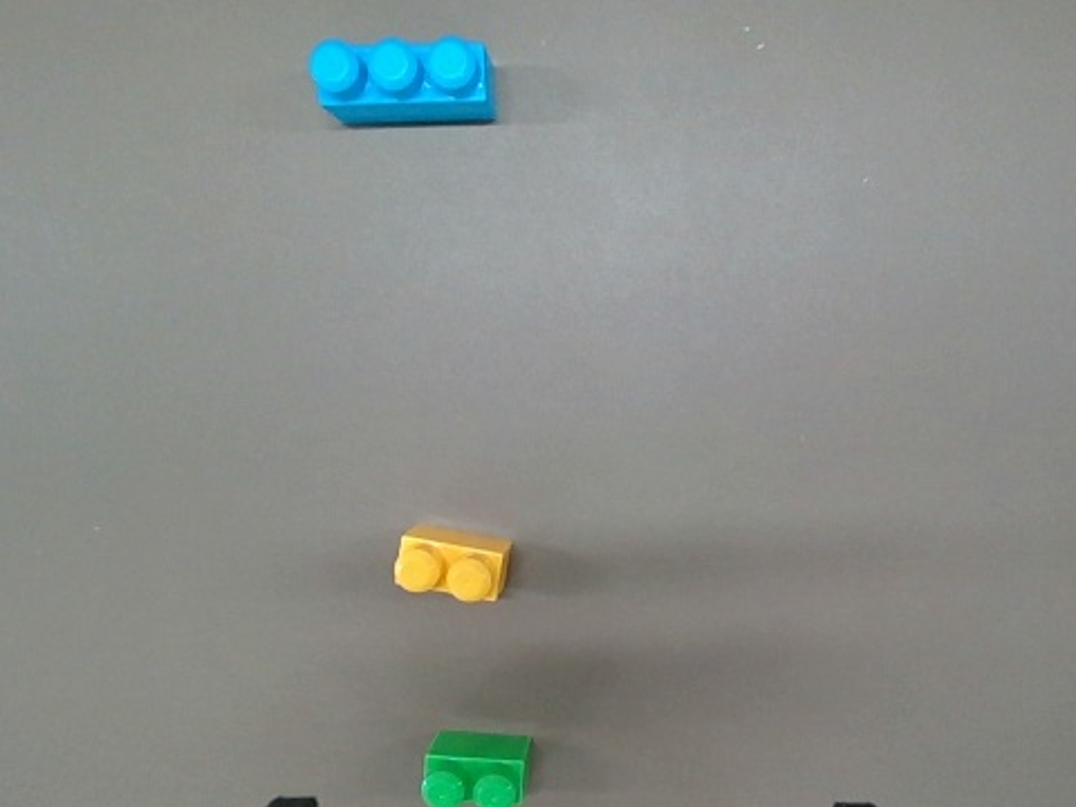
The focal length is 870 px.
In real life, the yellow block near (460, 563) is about 6 cm long.
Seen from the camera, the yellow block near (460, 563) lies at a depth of 51 cm.
